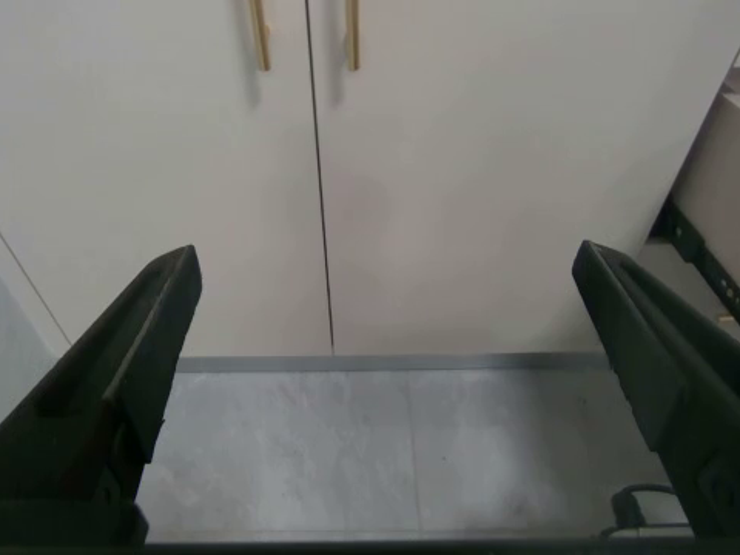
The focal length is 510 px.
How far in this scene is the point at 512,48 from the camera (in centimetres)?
48.2

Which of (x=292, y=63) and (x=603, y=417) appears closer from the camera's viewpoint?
(x=292, y=63)

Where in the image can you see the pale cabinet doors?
(478, 156)

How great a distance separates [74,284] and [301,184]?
35.0 cm

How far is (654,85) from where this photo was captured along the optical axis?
51.7 centimetres

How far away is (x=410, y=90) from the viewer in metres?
0.50

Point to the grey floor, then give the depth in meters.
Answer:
(324, 447), 0.789 meters

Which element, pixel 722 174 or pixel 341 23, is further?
pixel 722 174

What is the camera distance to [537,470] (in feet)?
2.52

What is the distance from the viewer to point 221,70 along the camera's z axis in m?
0.48

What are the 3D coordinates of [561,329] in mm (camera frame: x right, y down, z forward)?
(294, 80, 778)

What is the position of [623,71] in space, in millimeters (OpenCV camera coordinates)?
(251, -204, 505)

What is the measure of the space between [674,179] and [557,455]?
44.2 centimetres

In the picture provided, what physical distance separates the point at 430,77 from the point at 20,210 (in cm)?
49.3

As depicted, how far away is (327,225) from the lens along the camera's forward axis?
0.62 m

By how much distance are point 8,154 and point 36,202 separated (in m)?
0.06

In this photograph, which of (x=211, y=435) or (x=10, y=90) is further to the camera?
(x=211, y=435)

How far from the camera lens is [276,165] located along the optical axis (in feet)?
1.82

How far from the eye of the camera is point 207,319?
72.0 centimetres
